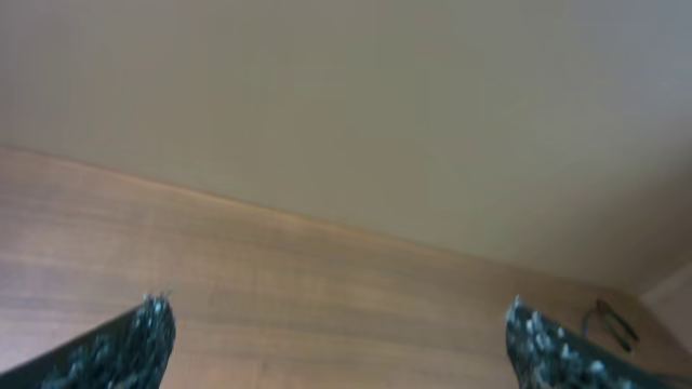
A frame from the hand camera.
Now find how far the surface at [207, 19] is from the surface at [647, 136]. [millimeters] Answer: 742 mm
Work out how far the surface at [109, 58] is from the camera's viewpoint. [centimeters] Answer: 46.6 cm
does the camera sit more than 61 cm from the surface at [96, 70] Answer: no
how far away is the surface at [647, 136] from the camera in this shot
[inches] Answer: 24.2 in
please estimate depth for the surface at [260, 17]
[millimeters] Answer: 452 mm
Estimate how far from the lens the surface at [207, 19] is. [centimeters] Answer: 44.8 cm
